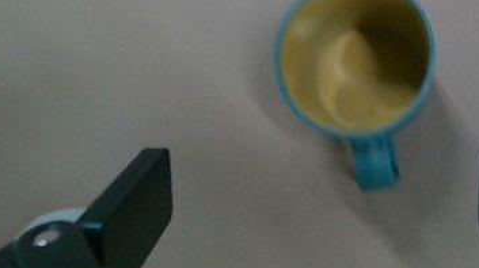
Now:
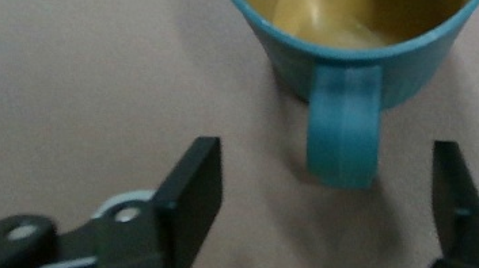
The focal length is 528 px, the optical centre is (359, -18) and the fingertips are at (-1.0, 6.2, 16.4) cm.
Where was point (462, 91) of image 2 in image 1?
[444, 103]
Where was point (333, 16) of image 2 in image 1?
[355, 77]
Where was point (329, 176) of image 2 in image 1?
[372, 191]
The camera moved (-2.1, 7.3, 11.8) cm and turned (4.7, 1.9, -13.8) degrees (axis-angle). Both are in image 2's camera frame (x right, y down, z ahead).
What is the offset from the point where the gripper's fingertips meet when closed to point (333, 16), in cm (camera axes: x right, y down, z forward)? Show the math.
Same point in image 1: (355, 77)
Lens distortion: small
With the camera's turn undone = (355, 77) rotated by (-4.7, -1.9, 13.8) degrees = (309, 116)
Shift in y = 116 - 16 = 100 px
Pixels from centre = 116 - (-18) = 134 px
Depth = (focal length × move down - pixels from centre × move ahead) / shift = (528 × 7.3 - 134 × 11.8) / 100 = (3854.4 - 1581.2) / 100 = 2273.2 / 100 = 22.7 cm
Right of the camera = (x - centre x) × depth / focal length = (333 - 359) × 22.7 / 528 = -1.1 cm
Down from the camera = (y - centre y) × depth / focal length = (16 - (-18)) × 22.7 / 528 = 1.5 cm
From the fingertips = (right, down, depth) - fingertips = (-1.1, 1.5, 22.7) - (-1.0, 6.2, 16.4) = (-0.1, -4.7, 6.3) cm
Between the fingers? no
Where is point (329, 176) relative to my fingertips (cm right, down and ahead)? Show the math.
Same point in image 1: (372, 191)
Lens distortion: small
With the camera's turn undone = (372, 191) rotated by (-4.7, -1.9, 13.8) degrees = (297, 238)
Shift in y = 238 - 176 = 62 px
Pixels from centre = 238 - (-18) = 256 px
Depth = (focal length × move down - pixels from centre × move ahead) / shift = (528 × 7.3 - 256 × 11.8) / 62 = (3854.4 - 3020.8) / 62 = 833.6 / 62 = 13.4 cm
Right of the camera = (x - centre x) × depth / focal length = (329 - 359) × 13.4 / 528 = -0.8 cm
Down from the camera = (y - centre y) × depth / focal length = (176 - (-18)) × 13.4 / 528 = 4.9 cm
From the fingertips = (right, down, depth) - fingertips = (-0.8, 4.9, 13.4) - (-1.0, 6.2, 16.4) = (0.2, -1.3, -3.0) cm
Between the fingers? maybe
